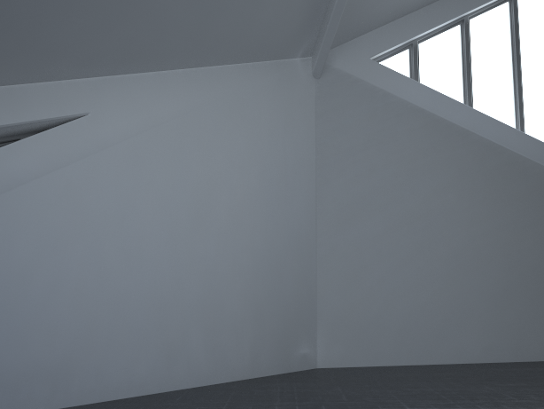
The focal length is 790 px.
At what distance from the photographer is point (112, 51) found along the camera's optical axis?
10.5 metres

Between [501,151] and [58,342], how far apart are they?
410 inches

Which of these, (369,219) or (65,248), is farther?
(369,219)

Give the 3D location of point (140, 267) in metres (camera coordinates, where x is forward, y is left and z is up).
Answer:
(10.88, 1.79, -0.85)

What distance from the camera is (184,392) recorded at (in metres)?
11.1

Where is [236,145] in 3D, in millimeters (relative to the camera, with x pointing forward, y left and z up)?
(12989, 590, 970)

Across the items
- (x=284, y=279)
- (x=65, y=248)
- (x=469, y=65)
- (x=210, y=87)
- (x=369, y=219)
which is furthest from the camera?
(x=469, y=65)

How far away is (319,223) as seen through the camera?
49.7 ft

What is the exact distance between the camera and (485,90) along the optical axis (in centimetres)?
1720

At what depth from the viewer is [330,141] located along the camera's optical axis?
607 inches

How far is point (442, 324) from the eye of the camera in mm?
15590

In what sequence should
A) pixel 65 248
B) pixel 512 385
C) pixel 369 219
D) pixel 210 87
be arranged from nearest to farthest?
pixel 65 248, pixel 512 385, pixel 210 87, pixel 369 219

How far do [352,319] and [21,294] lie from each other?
7.46m

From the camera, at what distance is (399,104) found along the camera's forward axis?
1591 cm

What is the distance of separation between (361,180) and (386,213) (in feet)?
2.73

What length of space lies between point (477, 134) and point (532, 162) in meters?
1.43

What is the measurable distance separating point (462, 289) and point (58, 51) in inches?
377

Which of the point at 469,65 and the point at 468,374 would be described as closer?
the point at 468,374

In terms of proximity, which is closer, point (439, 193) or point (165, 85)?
point (165, 85)

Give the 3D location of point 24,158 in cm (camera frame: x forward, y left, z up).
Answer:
(937, 291, 55)

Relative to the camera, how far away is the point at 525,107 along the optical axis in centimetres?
1742

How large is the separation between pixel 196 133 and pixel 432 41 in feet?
23.7

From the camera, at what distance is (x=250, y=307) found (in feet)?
42.9
